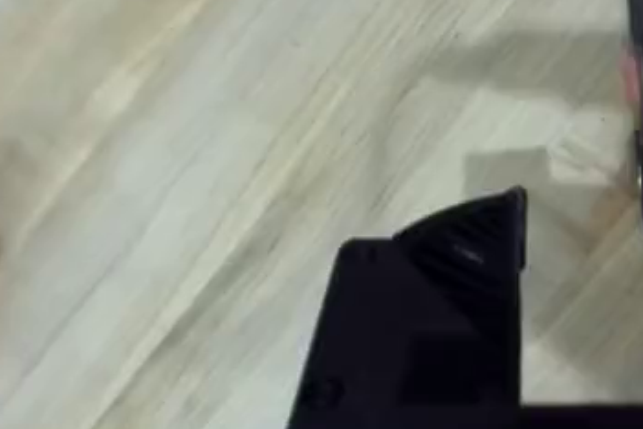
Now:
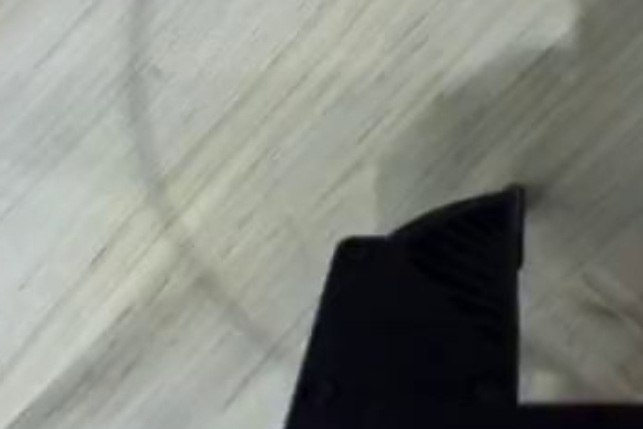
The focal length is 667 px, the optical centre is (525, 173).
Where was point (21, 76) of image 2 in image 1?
[218, 56]
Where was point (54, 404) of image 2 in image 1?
[228, 273]
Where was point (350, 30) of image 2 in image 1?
[402, 2]
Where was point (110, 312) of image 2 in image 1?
[264, 202]
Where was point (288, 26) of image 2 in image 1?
[366, 5]
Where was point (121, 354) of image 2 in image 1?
[270, 232]
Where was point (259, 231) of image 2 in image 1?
[353, 136]
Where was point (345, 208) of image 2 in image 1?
[405, 114]
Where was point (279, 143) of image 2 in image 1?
[364, 77]
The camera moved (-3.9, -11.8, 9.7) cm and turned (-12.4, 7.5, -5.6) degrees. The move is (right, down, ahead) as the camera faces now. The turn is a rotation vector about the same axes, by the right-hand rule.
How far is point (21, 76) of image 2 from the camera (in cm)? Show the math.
Same point in image 1: (218, 56)
Lens distortion: small
Without the rotation = (218, 56) rotated by (12.4, -7.5, 5.6) degrees = (99, -157)
Disparity in y = -157 - 76 = -233 px
Pixels from centre = -157 - 173 = -330 px
Depth = (focal length * move down - pixels from centre * move ahead) / disparity = (667 * (-11.8) - (-330) * 9.7) / (-233) = (-7870.6 - (-3201)) / (-233) = -4669.6 / (-233) = 20.0 cm
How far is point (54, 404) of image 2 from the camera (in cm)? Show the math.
Same point in image 1: (228, 273)
Lens distortion: small
Without the rotation = (228, 273) rotated by (12.4, -7.5, 5.6) degrees = (116, 94)
Disparity in y = 94 - 404 = -310 px
Pixels from centre = 94 - 173 = -79 px
Depth = (focal length * move down - pixels from centre * move ahead) / disparity = (667 * (-11.8) - (-79) * 9.7) / (-310) = (-7870.6 - (-766.3)) / (-310) = -7104.3 / (-310) = 22.9 cm
